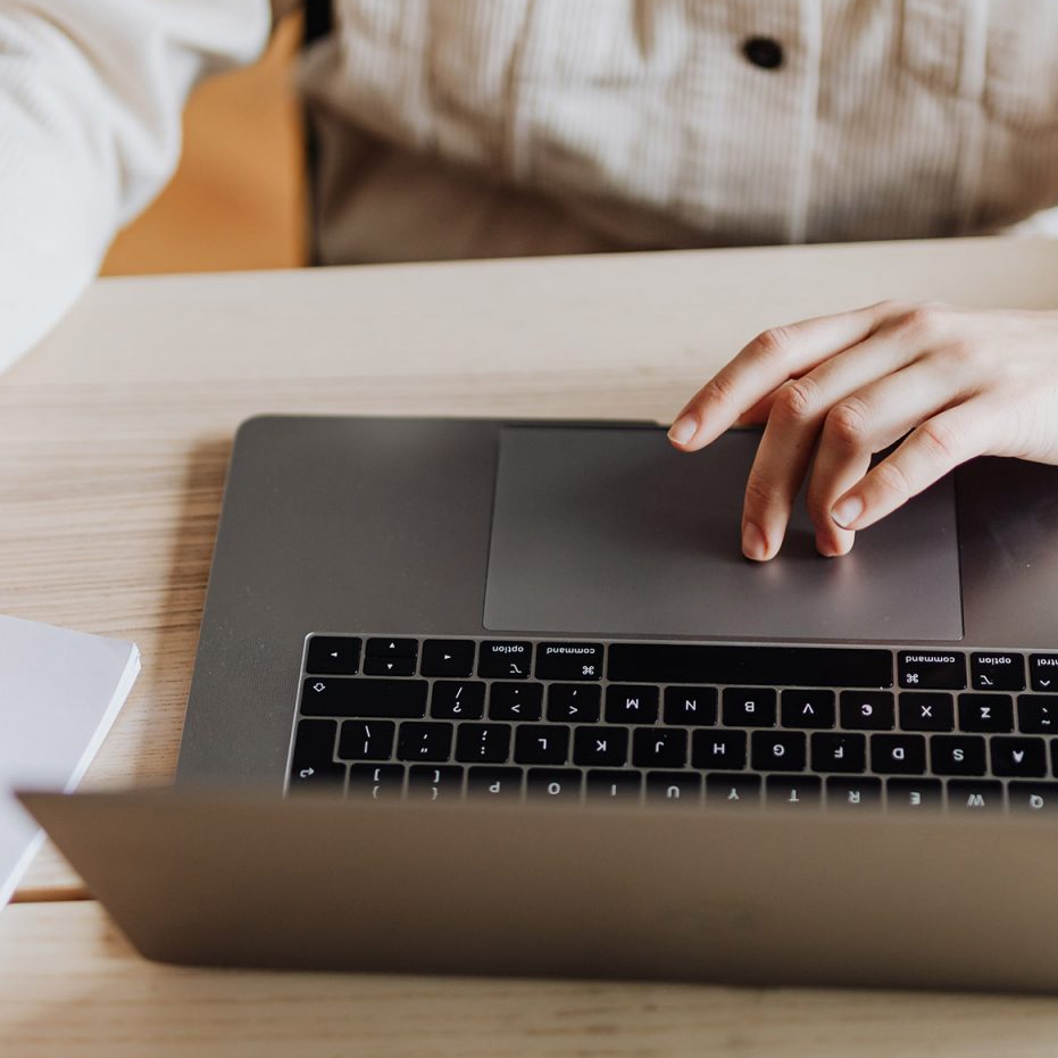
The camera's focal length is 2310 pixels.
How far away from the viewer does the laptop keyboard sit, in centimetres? 74.4 centimetres
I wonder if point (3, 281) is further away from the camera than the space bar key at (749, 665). yes
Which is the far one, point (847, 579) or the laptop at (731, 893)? point (847, 579)
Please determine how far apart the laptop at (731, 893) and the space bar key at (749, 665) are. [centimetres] 13.7 centimetres
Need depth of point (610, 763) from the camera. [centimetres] 73.7 centimetres
